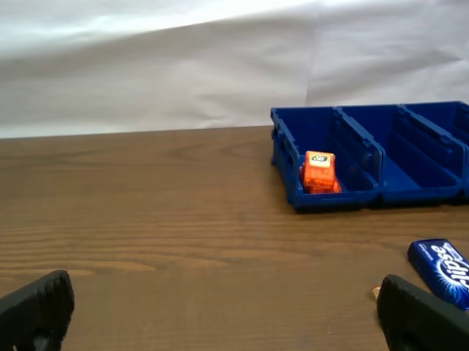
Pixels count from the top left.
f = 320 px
Prompt: How far do the fingertips need to slide left or right to match up with the blue tray at pixel (333, 199)?
A: left: 11.8cm B: right: 11.8cm
Response: B

Prompt: Is the orange candy box at pixel (320, 171) on the gripper's right or left side?
A: right B: left
Response: A

Prompt: How far laterally do the gripper fingers have to travel to be aligned with the blue mint box at pixel (457, 278)?
A: left: 19.9cm B: right: 19.9cm
Response: B

Prompt: What is the projected distance from the fingertips to the blue mint box at pixel (457, 278) along the approach direction?
A: 22.4cm B: 14.7cm
Response: B

